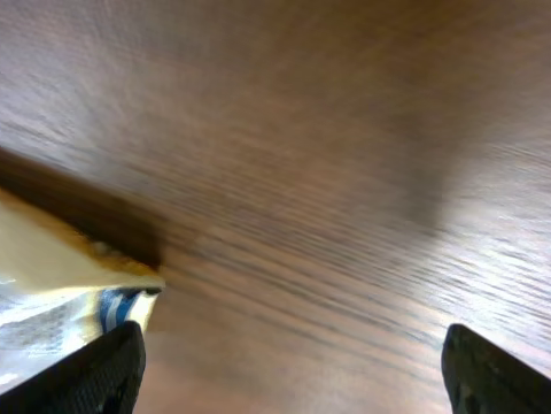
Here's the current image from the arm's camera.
Q1. Measured from the camera, is the point at 323,330 farther than the point at 427,122? Yes or no?
A1. Yes.

Q2. Measured from the camera, is the point at 248,121 farther than the point at 277,388? Yes or no?
A2. No.

Q3. Measured from the camera, is the point at 434,288 farther than the point at 499,140? Yes or no?
A3. Yes.

